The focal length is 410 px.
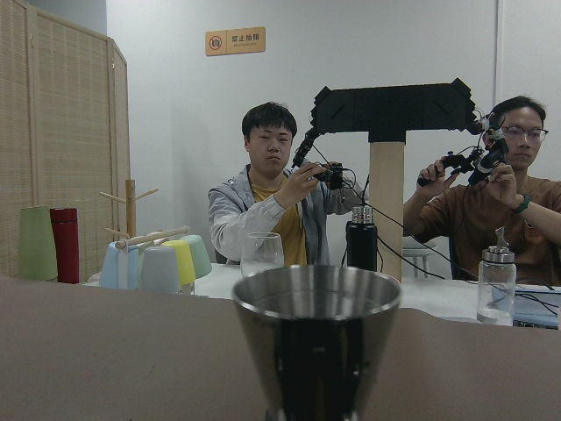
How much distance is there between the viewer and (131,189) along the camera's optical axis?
1072 mm

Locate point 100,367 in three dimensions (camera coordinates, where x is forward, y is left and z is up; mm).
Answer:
(406, 180, -155)

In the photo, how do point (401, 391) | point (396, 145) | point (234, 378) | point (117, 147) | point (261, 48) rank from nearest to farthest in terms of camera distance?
point (401, 391) < point (234, 378) < point (396, 145) < point (117, 147) < point (261, 48)

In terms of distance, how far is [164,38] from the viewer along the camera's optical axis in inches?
105.46

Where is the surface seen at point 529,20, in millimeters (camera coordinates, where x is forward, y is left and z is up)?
(2140, -1316, 1016)

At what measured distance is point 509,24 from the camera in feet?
7.112

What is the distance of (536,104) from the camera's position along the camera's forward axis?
1422 mm

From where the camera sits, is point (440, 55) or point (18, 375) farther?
point (440, 55)

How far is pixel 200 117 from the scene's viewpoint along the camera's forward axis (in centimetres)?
265.8

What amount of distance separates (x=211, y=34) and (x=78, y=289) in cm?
229.3

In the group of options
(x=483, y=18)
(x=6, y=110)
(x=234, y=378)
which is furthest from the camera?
(x=483, y=18)

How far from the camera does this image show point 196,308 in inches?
23.40

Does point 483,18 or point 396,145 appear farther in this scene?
point 483,18

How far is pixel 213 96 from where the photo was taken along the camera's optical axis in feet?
8.617

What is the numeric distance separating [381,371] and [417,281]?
821 mm

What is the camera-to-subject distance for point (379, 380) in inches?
15.08

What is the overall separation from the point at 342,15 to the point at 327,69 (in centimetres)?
31.9

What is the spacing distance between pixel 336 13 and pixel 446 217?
1.508 m

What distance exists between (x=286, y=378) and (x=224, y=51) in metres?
2.638

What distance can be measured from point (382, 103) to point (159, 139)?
1963 mm

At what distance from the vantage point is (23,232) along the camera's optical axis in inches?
31.53

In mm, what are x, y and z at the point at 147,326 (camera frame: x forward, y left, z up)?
(518, 169, -145)

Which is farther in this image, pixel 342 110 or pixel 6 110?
pixel 6 110
